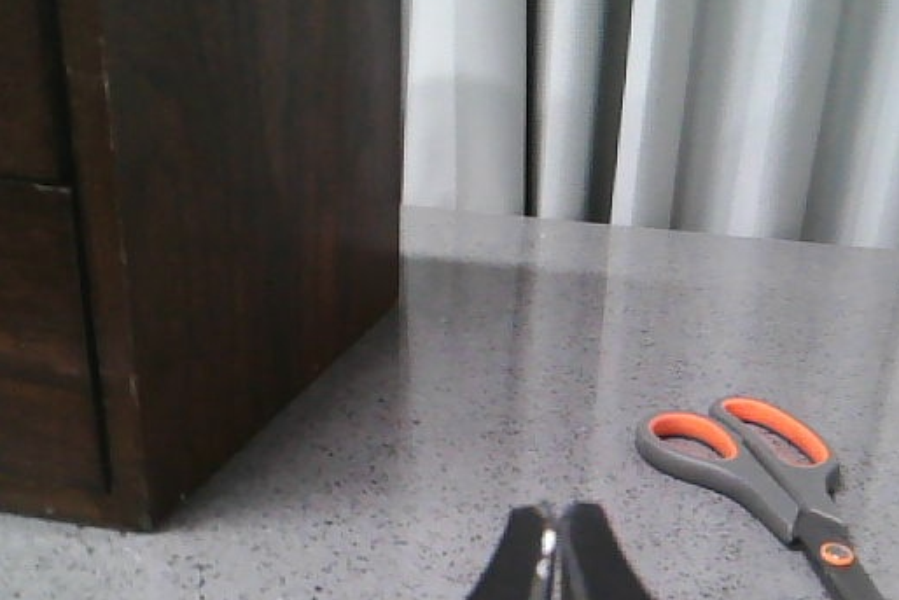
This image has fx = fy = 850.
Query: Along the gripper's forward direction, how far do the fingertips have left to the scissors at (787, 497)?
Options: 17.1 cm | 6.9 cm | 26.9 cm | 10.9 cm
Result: 17.1 cm
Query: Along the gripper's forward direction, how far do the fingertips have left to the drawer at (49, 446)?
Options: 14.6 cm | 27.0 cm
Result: 14.6 cm
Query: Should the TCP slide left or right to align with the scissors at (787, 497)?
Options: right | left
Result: right
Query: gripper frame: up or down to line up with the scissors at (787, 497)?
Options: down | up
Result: down
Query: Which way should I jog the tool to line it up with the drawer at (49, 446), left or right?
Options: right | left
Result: left
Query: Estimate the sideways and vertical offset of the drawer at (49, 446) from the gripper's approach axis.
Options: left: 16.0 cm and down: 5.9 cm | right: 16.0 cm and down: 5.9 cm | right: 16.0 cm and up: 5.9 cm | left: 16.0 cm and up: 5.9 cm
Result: left: 16.0 cm and down: 5.9 cm
